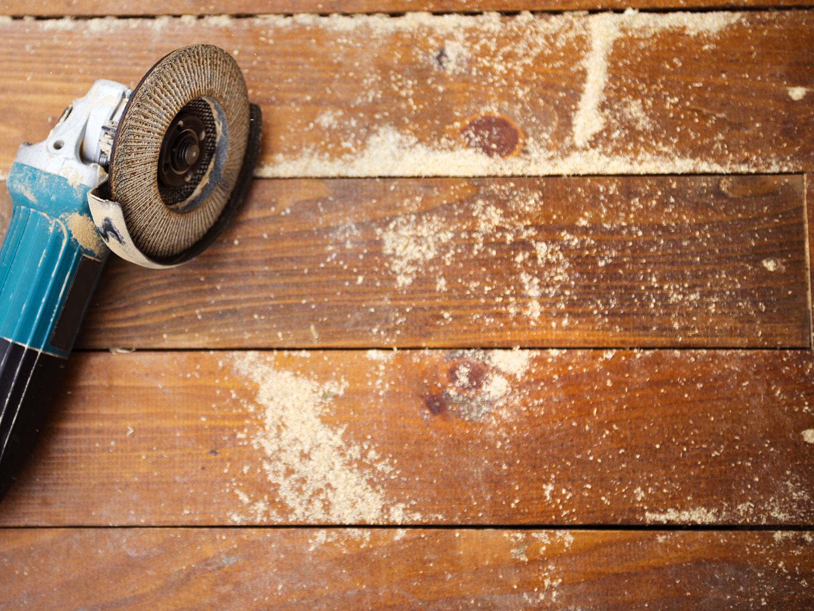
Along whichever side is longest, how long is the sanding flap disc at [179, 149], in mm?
122 mm
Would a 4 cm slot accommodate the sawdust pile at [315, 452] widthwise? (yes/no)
no
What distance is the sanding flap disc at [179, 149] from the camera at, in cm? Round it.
48 cm
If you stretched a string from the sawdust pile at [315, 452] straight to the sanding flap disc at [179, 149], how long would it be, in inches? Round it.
8 in
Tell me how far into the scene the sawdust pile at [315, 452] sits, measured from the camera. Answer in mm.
533 mm
